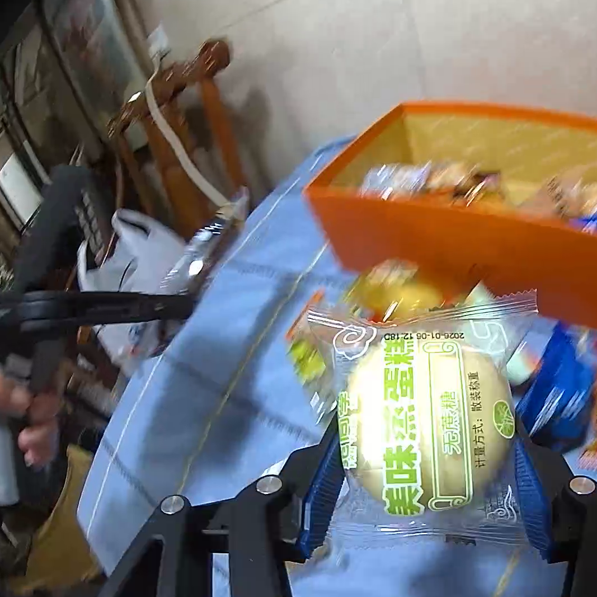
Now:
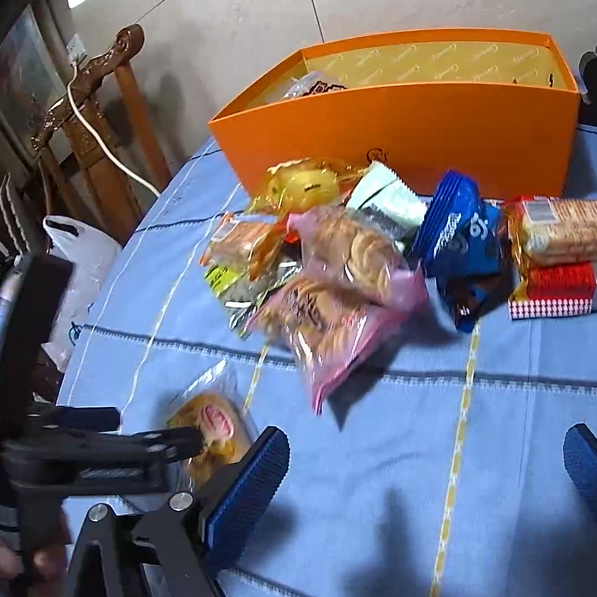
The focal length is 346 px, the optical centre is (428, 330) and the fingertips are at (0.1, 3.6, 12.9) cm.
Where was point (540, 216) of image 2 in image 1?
out of view
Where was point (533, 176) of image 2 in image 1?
out of view
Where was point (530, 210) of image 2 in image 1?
out of view
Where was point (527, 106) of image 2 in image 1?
out of view
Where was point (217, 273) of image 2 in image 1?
[304, 352]
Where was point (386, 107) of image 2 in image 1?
[499, 235]
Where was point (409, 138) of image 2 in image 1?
[517, 264]
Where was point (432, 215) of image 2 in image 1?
[533, 383]
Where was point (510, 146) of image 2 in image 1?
out of view
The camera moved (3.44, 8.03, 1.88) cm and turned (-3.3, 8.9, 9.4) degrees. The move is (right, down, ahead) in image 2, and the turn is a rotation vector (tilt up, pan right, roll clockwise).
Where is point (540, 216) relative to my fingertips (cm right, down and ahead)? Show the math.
In image 1: out of view, so can't triangulate
Depth ≈ 21.4 cm
Right of the camera ≈ 7.5 cm
Down from the camera ≈ -7.6 cm
From the fingertips = (right, down, depth) - fingertips = (7.5, -7.6, 21.4) - (0.1, 3.6, 12.9) = (7.4, -11.2, 8.5) cm
Between the fingers? no
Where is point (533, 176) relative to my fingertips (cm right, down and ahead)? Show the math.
In image 1: out of view, so can't triangulate
Depth ≈ 26.0 cm
Right of the camera ≈ 8.8 cm
Down from the camera ≈ -12.9 cm
From the fingertips = (right, down, depth) - fingertips = (8.8, -12.9, 26.0) - (0.1, 3.6, 12.9) = (8.7, -16.5, 13.1) cm
Between the fingers? no
